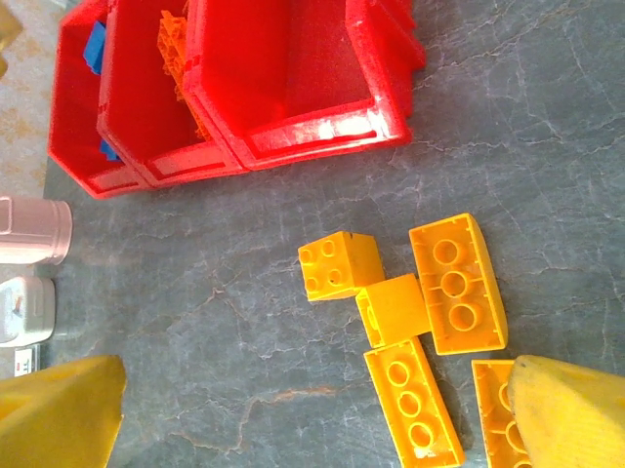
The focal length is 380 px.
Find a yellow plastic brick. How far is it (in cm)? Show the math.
Pixel: (424, 434)
Endpoints: (385, 418), (442, 398)
Size in pixels = √((442 − 385)² + (418 − 398)²) = 60 px
Physical size ≈ 3.3 cm
Depth = focal length × physical size ÷ size in pixels = 380 × 3.3 ÷ 60 = 20.9 cm
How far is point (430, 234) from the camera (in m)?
0.195
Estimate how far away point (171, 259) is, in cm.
36.7
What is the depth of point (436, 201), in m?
0.216
